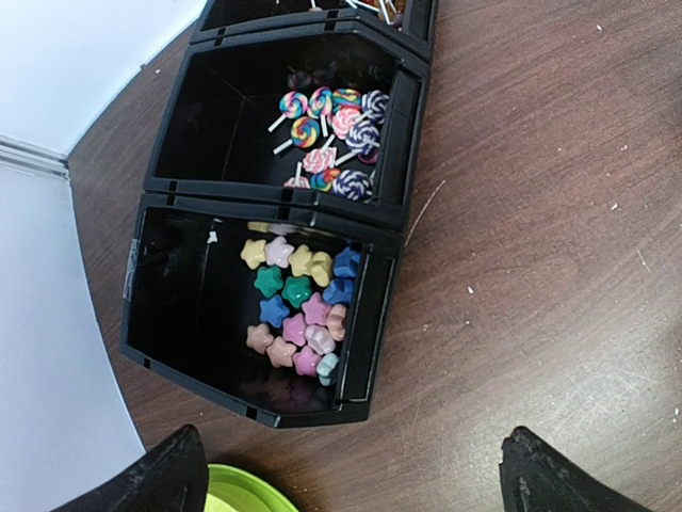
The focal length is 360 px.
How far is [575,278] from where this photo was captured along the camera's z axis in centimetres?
20.8

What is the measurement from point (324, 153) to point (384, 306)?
12.3 centimetres

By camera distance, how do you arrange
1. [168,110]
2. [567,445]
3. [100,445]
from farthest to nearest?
[100,445]
[168,110]
[567,445]

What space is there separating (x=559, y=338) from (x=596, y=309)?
0.033 meters

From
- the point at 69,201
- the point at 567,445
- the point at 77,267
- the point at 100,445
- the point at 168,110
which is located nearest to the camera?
the point at 567,445

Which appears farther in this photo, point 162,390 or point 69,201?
point 69,201

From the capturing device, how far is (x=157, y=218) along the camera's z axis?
0.232 meters

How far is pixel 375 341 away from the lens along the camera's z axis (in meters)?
0.213

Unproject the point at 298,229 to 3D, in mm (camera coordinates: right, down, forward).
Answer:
(-29, -21, 198)

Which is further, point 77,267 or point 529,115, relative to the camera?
point 77,267

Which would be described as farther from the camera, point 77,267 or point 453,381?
point 77,267

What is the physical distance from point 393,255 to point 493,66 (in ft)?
0.560

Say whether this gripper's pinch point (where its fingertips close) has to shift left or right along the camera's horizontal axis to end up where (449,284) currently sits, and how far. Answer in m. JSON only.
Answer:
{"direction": "right", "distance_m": 0.065}

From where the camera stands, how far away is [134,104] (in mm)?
355

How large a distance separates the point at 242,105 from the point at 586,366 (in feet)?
1.140

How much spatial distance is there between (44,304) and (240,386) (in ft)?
1.012

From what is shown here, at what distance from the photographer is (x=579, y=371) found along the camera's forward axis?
203mm

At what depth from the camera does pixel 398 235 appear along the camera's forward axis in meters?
0.213

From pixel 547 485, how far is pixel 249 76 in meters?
0.308

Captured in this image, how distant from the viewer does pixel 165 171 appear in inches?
9.07

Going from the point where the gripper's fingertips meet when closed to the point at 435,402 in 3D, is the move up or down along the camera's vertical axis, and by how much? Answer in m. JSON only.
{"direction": "down", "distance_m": 0.041}

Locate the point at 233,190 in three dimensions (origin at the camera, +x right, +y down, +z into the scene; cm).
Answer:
(-6.7, -4.4, 19.6)

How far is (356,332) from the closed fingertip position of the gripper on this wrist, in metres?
0.114

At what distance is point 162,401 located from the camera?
12.06 inches

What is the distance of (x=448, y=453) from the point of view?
22.5cm

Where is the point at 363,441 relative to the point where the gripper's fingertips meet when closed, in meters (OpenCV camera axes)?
(0.009, 0.076, 0.151)

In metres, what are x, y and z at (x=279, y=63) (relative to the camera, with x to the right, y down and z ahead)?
(-0.052, -0.150, 0.232)
